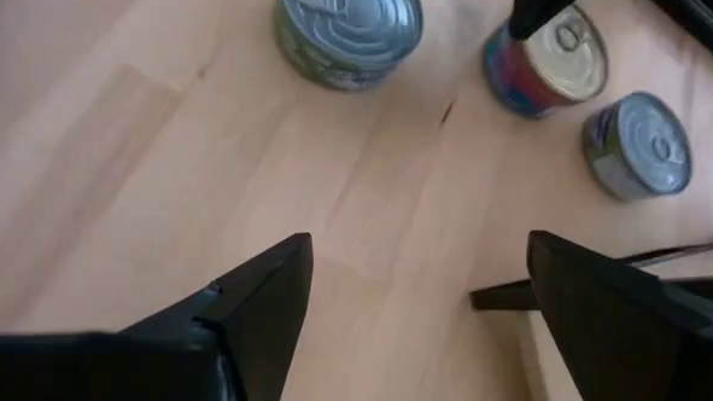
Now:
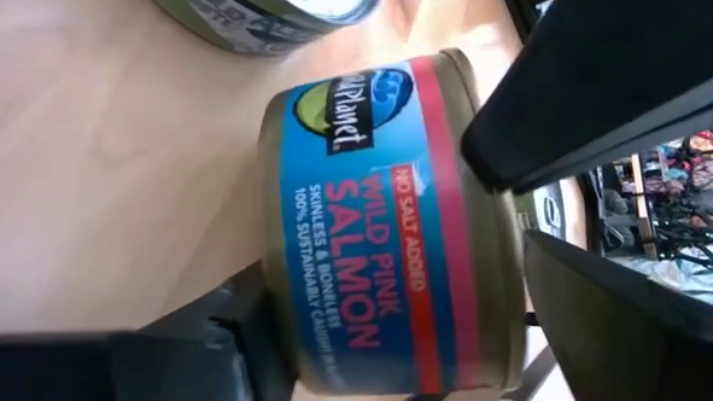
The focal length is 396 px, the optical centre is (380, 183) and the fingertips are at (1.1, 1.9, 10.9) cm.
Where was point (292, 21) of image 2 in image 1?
[367, 69]
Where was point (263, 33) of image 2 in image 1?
[358, 79]
